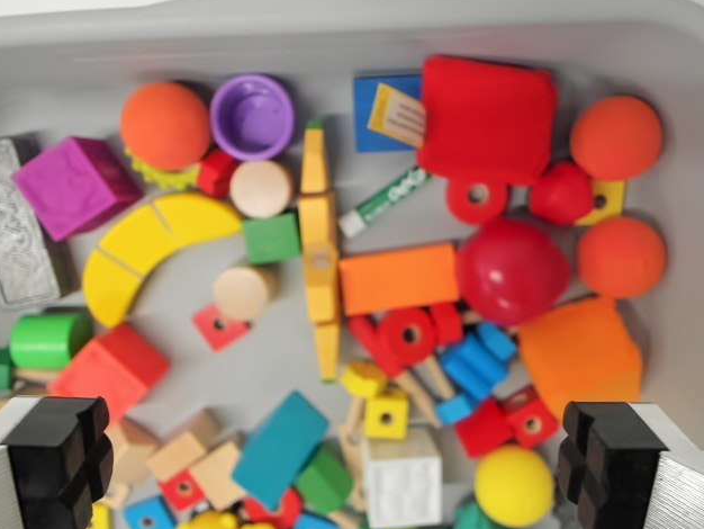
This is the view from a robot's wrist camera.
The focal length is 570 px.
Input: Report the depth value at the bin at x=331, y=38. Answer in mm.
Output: 335
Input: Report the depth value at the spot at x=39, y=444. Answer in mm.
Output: 90
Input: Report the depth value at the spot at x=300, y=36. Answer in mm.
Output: 331
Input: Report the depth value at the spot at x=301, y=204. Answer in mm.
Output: 412
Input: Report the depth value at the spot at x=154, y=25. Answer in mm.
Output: 326
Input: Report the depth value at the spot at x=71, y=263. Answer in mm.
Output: 465
